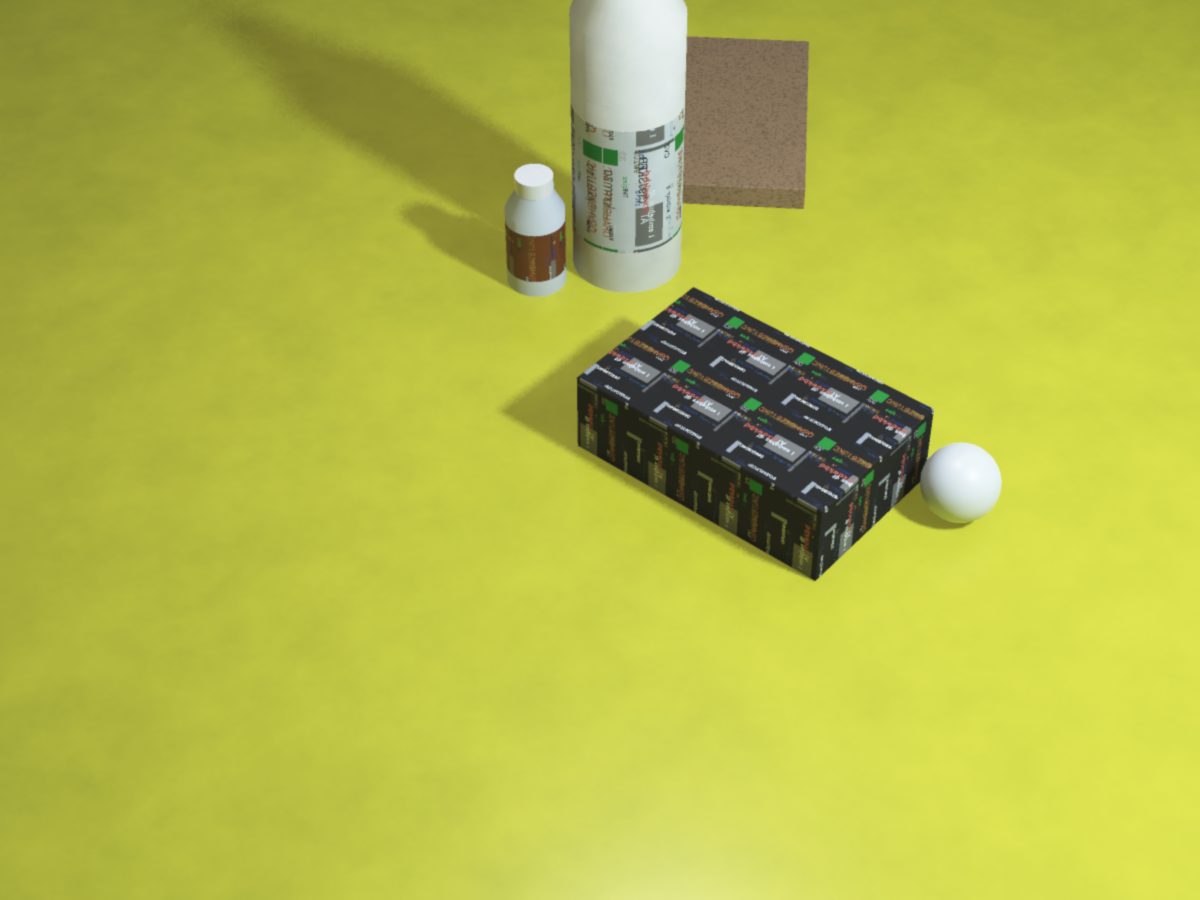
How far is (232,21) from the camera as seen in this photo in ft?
6.69

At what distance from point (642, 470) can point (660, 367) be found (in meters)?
0.08

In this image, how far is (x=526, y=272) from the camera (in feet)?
5.64

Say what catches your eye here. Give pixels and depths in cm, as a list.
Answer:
- bottle (535,233): 169.1 cm

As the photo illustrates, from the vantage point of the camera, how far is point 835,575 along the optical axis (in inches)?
59.32

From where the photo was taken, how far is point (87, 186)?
1846 millimetres

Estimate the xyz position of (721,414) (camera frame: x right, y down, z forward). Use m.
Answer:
(0.086, -0.025, 1.528)

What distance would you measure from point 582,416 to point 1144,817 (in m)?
0.49

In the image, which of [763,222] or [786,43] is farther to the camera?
[786,43]

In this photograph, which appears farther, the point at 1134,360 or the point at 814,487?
the point at 1134,360

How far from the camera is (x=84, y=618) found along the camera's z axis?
148.0 centimetres

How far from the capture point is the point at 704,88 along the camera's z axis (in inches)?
75.38

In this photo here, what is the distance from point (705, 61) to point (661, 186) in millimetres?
310

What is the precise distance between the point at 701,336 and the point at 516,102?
1.445ft

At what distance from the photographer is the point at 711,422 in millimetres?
1521

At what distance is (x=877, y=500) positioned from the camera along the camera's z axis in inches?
60.04

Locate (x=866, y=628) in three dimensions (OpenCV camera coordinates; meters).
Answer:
(0.181, 0.121, 1.470)

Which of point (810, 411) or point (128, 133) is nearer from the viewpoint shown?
point (810, 411)
